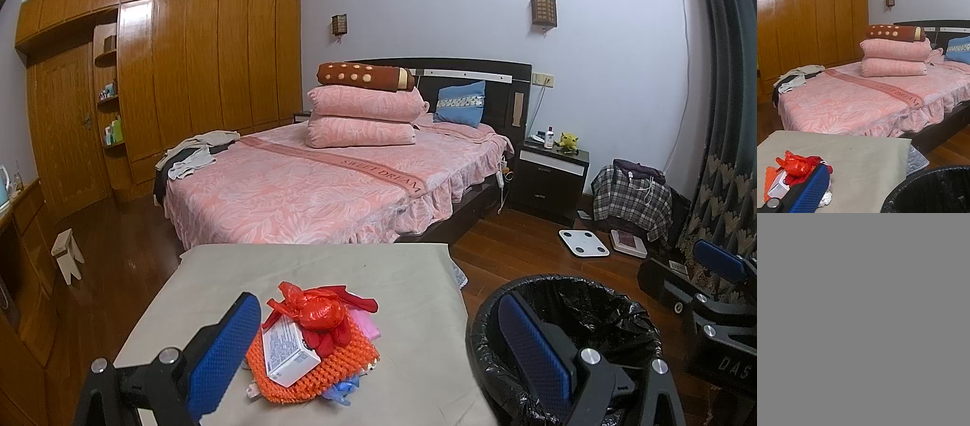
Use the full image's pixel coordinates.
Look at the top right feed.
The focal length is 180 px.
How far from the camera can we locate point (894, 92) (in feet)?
3.987

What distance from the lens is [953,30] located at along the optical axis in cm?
202.7

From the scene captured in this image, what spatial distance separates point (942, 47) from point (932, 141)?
156.7 cm

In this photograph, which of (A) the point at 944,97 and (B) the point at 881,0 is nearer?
(A) the point at 944,97

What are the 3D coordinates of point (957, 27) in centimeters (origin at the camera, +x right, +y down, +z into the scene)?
(116.0, -105.0, 196.1)

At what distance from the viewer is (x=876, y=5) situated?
3.339 m

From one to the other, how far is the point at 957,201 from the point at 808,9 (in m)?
3.557

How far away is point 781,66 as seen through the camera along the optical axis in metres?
3.069

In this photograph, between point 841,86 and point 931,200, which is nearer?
point 931,200

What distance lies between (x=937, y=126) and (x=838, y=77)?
1.100 meters

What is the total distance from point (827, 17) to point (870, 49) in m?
2.219

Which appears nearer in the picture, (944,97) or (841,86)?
(944,97)

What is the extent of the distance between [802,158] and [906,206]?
0.863 ft

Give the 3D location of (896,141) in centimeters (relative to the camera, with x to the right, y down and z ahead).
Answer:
(11.0, 11.8, 60.2)

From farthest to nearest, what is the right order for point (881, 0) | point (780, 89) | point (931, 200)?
point (881, 0) > point (780, 89) > point (931, 200)

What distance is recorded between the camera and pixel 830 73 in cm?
208.9

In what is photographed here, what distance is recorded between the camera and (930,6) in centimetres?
227.9

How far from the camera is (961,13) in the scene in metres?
1.900

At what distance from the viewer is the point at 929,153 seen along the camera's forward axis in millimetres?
1257

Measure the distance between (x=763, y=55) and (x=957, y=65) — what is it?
9.998ft

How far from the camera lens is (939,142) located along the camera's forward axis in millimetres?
1299

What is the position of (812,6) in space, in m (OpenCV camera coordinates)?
(-1.048, -1.865, 2.995)

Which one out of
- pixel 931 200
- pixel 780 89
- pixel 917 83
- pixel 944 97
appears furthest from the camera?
pixel 780 89
